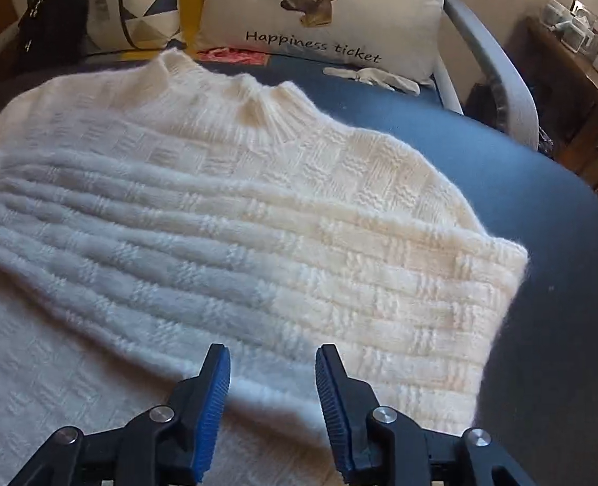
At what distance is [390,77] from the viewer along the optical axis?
55.7 centimetres

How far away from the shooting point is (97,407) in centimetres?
11.2

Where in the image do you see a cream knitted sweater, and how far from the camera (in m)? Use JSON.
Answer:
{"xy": [185, 151], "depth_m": 0.191}

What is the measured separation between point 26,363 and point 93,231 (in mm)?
84

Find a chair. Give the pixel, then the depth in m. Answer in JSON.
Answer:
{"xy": [485, 51], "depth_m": 0.395}

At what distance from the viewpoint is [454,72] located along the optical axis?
95.5cm

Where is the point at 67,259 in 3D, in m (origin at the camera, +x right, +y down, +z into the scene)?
(-0.126, 0.007, 0.146)

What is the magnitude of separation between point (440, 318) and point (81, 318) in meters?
0.177

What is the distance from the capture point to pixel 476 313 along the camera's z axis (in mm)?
144

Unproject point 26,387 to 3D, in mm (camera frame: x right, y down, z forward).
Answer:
(-137, 71, 108)

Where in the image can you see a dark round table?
(569, 267)

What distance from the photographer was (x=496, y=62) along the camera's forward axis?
1.235ft

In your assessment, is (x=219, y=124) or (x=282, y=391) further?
(x=219, y=124)

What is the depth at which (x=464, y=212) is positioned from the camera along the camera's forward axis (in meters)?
0.187

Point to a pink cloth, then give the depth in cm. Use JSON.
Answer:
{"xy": [232, 55], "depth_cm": 57.7}

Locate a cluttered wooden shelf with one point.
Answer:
(596, 81)

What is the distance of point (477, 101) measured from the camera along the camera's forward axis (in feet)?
3.228

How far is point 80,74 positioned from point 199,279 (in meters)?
0.253

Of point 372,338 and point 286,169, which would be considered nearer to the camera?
point 372,338

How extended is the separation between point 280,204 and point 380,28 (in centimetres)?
54.4

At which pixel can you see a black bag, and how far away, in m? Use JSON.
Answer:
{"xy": [50, 30], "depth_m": 0.430}

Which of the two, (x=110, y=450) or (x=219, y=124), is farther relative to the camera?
(x=219, y=124)

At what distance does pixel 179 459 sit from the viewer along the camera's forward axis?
0.192 ft
